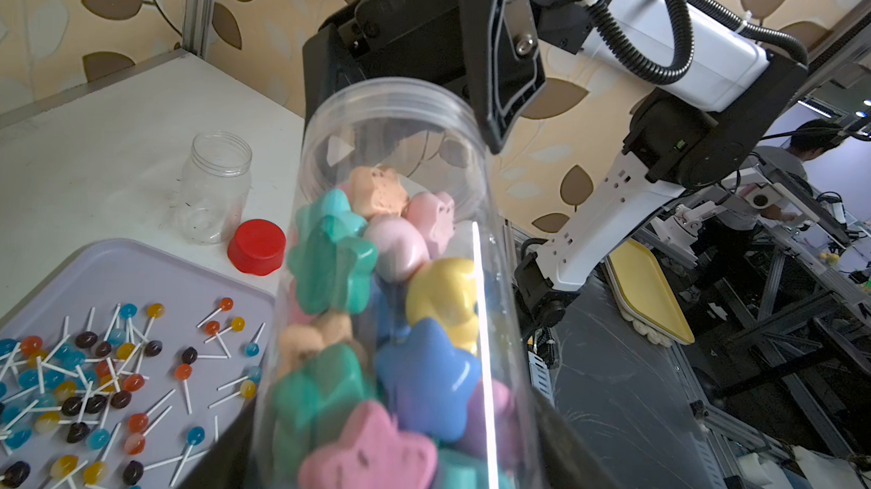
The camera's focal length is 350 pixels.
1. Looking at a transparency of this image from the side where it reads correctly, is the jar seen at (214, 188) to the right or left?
left
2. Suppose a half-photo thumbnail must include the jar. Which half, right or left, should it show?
left
